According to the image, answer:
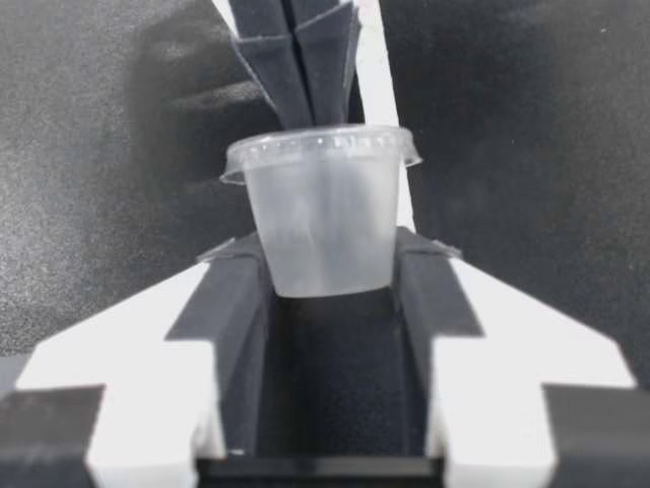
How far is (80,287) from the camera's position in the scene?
0.179 metres

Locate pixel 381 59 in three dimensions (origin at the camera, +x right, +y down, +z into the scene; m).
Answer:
(0.017, -0.056, 0.187)

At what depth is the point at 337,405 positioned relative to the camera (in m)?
0.157

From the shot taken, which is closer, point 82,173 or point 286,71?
point 286,71

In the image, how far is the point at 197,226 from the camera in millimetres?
178

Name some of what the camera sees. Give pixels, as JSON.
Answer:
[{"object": "cup", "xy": [322, 218]}]

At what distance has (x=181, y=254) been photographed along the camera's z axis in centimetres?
17.6

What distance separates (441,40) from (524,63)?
0.025 m

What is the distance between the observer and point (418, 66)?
18.4 cm

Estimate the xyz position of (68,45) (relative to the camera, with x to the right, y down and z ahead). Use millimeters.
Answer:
(-81, -67, 207)

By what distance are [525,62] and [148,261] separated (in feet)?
0.384

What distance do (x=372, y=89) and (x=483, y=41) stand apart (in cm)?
3.4

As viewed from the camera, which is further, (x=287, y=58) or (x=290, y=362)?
(x=290, y=362)

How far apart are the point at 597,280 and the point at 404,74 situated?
0.253 feet

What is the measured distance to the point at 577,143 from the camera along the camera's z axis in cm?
16.7

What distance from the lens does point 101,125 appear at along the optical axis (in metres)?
0.195

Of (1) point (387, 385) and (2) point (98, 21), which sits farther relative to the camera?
(2) point (98, 21)

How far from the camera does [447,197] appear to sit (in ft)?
0.554
